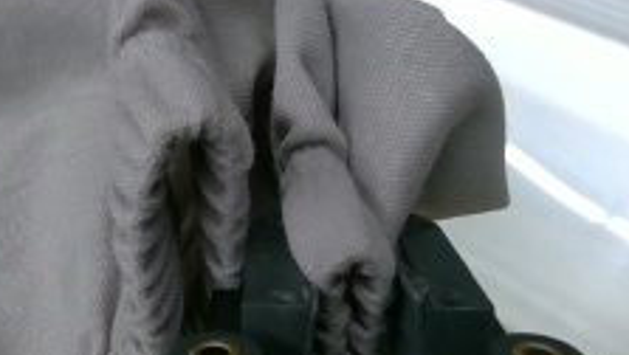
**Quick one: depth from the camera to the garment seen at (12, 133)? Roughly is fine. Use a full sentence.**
The range from the camera to the garment seen at (12, 133) is 0.15 meters.

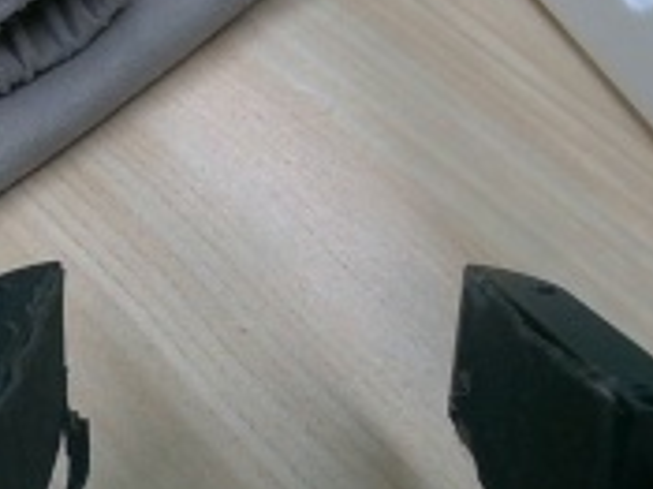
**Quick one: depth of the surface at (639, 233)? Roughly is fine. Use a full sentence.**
The range from the camera to the surface at (639, 233) is 0.14 meters.

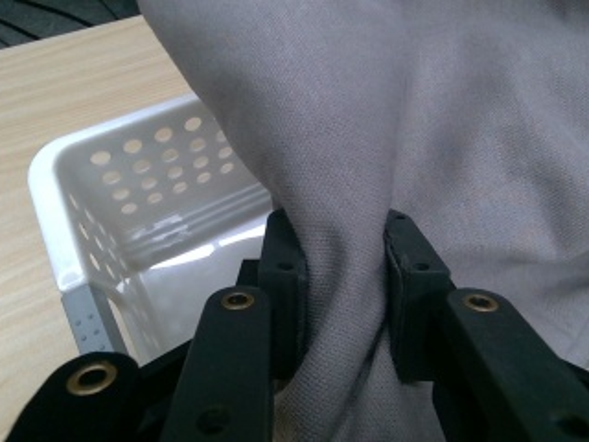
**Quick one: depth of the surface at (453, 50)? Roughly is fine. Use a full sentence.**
The range from the camera to the surface at (453, 50) is 0.13 meters.

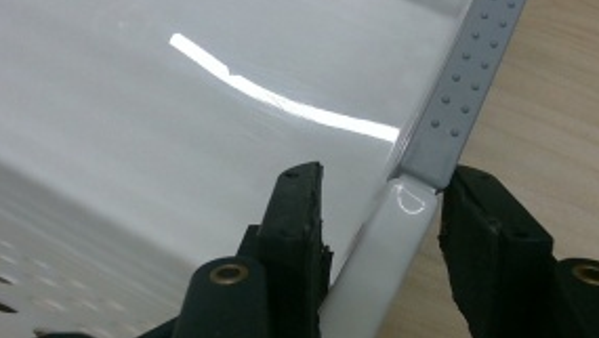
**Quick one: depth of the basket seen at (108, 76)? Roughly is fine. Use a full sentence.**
The range from the camera to the basket seen at (108, 76) is 0.20 meters.

